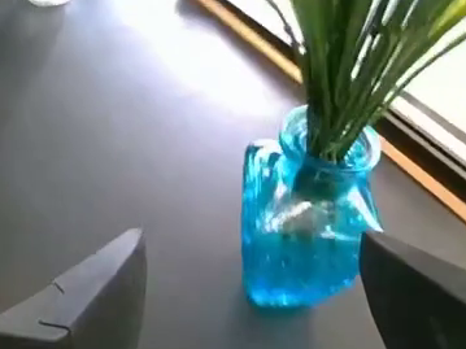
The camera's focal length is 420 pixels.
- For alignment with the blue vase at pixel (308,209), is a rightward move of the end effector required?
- yes
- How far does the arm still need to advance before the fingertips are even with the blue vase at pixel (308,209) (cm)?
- 8 cm
